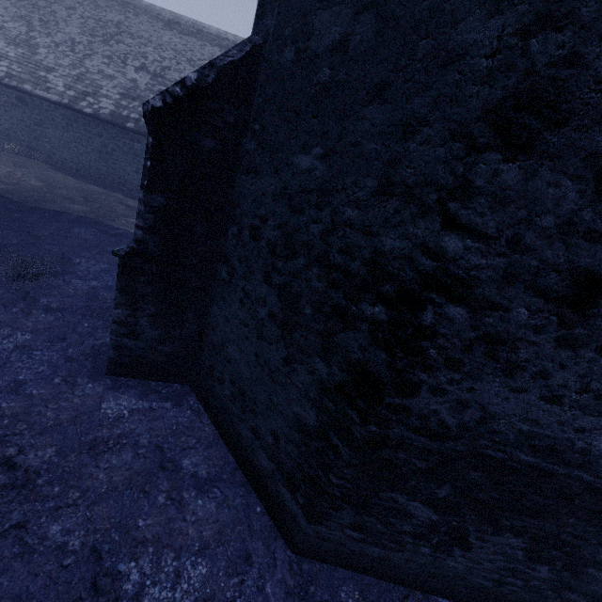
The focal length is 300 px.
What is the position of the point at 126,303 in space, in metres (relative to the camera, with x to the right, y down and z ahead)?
(-2.60, 0.04, 4.48)

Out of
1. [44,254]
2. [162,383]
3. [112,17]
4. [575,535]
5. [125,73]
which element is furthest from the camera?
[112,17]

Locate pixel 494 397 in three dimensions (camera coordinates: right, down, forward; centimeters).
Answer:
(156, 78, 243)

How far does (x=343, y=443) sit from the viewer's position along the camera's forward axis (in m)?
2.90

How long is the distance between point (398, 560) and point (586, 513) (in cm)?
194

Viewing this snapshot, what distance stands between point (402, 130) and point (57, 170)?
710 inches

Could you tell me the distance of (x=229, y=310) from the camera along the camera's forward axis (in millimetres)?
4223

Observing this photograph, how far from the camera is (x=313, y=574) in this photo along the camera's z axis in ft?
11.5

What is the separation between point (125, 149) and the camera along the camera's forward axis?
1447 centimetres

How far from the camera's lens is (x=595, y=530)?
9.52 feet

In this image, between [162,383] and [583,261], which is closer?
[583,261]

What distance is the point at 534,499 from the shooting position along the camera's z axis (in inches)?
111

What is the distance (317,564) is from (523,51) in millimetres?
5061

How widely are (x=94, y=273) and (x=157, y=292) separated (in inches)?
174

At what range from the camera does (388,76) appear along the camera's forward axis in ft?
7.62

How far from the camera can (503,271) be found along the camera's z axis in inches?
80.5

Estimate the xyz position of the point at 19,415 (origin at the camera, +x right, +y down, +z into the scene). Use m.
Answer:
(-3.75, 1.52, 4.00)

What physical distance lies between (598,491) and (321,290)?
10.0 ft

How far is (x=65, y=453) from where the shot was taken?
3.77 metres

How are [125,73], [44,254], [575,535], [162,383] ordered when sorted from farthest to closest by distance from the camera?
1. [125,73]
2. [44,254]
3. [162,383]
4. [575,535]

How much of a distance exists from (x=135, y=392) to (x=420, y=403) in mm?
4417

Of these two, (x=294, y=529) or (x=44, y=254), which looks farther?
(x=44, y=254)

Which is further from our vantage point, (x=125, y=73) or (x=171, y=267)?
(x=125, y=73)
